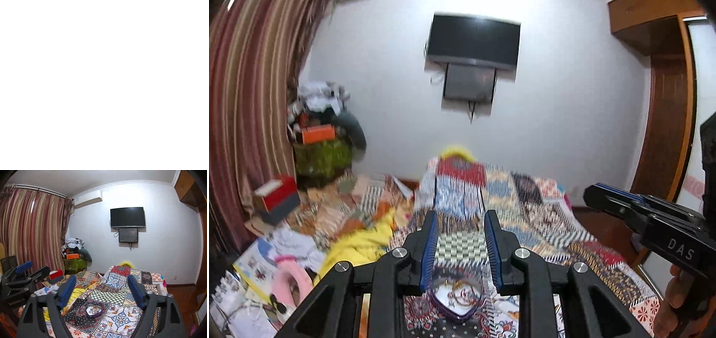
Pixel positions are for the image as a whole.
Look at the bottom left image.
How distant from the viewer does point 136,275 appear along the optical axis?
884mm

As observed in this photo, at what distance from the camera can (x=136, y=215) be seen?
1348 millimetres

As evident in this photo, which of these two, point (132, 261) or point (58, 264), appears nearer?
point (132, 261)

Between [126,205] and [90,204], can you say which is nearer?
[126,205]

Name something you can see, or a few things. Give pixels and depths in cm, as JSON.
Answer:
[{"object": "jewelry", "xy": [94, 310], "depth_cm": 38.7}]

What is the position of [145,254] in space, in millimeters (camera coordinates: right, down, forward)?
(922, -29, 1462)

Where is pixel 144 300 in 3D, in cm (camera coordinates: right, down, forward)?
(4.8, 4.9, 6.8)

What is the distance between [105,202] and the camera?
64.86 inches

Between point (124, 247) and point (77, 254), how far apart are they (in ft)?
3.334

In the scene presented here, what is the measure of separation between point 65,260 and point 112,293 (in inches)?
63.11

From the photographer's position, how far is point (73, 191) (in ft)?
5.477

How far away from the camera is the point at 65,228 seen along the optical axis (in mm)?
2100

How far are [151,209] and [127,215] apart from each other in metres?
0.585

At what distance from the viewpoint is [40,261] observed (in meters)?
1.417

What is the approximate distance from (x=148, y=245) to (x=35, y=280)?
171.0 cm

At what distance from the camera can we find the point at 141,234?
1.436 metres

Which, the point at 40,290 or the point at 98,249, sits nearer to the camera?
the point at 40,290

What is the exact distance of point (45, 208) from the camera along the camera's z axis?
140.1 centimetres
